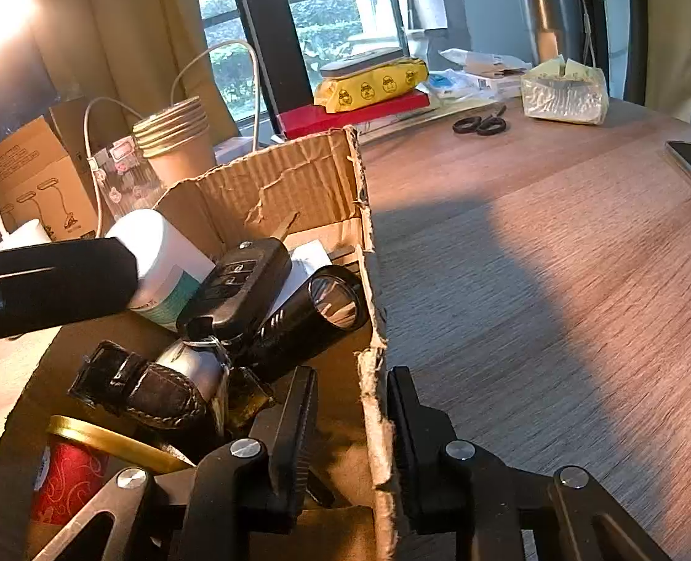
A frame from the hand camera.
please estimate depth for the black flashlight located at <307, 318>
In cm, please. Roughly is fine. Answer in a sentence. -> From the viewpoint of this photo, the black flashlight located at <307, 318> is 12 cm away.
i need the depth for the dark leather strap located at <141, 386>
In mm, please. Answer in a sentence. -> The dark leather strap located at <141, 386> has a depth from the camera of 99 mm.
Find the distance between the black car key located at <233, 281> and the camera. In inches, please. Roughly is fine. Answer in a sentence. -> Seen from the camera, the black car key located at <233, 281> lies at a depth of 6 in.
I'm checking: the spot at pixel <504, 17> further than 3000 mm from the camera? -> no
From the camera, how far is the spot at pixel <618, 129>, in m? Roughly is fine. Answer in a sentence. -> Looking through the camera, the spot at pixel <618, 129> is about 0.30 m away.
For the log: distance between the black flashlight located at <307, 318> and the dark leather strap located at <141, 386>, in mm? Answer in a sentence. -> In the real scene, the black flashlight located at <307, 318> and the dark leather strap located at <141, 386> are separated by 56 mm, point to point.
